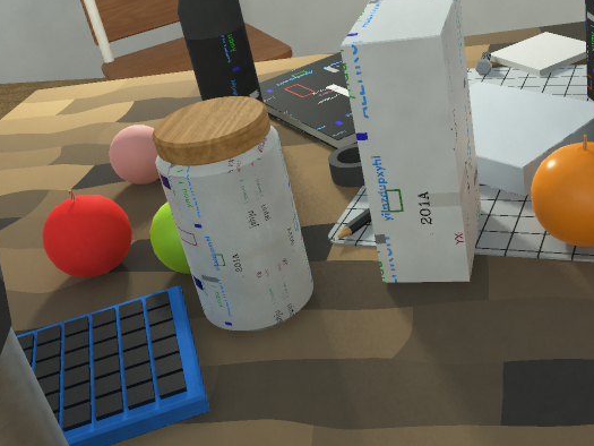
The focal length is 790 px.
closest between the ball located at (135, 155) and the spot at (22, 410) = the spot at (22, 410)
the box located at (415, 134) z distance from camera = 48.0 centimetres
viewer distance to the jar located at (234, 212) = 48.2 centimetres
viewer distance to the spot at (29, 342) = 54.8 centimetres
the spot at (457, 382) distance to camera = 45.1 centimetres
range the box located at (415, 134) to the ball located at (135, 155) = 34.1 centimetres
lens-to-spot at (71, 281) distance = 64.2 centimetres
